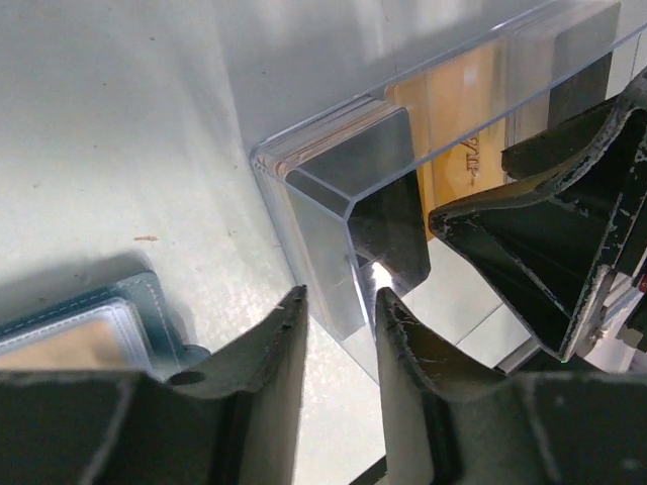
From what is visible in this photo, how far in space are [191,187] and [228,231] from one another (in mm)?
24

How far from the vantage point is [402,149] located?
6.18 inches

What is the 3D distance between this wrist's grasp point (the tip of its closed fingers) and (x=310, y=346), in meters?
0.086

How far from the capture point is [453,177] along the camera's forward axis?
21.7 cm

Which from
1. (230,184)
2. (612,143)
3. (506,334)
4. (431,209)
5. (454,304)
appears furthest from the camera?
(506,334)

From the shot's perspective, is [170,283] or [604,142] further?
[170,283]

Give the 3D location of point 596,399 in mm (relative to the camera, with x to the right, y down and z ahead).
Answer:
(21, 12, 32)

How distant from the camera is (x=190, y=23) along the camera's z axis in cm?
13.4

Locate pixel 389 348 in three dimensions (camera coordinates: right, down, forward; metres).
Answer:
(0.015, 0.023, 0.094)

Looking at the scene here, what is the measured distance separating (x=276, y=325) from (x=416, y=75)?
0.438 ft

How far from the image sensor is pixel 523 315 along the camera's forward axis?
0.527 feet

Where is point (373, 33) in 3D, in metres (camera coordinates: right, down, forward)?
(0.020, -0.082, 0.170)

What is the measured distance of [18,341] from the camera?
13.3 centimetres

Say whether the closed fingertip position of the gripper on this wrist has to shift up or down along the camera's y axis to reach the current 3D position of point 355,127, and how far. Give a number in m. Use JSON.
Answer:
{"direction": "up", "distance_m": 0.061}

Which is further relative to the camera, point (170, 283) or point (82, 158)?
point (170, 283)

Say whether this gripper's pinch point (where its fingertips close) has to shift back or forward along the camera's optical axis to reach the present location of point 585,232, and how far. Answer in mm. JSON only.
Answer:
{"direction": "back", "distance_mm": 21}

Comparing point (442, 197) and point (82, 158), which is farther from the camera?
point (442, 197)

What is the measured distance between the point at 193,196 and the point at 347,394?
0.163m

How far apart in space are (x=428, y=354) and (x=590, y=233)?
7.6 cm

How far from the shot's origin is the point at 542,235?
14.5cm

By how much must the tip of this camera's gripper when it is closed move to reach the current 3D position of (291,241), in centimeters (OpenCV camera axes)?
(-1.8, -1.9, 2.3)

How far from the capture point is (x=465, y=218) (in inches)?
6.79

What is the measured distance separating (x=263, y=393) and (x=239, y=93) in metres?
0.115

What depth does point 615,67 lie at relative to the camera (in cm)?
28.6

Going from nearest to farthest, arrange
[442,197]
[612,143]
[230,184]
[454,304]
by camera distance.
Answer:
[612,143], [230,184], [442,197], [454,304]

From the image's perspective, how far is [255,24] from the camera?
0.145 meters

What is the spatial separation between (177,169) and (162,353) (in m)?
0.070
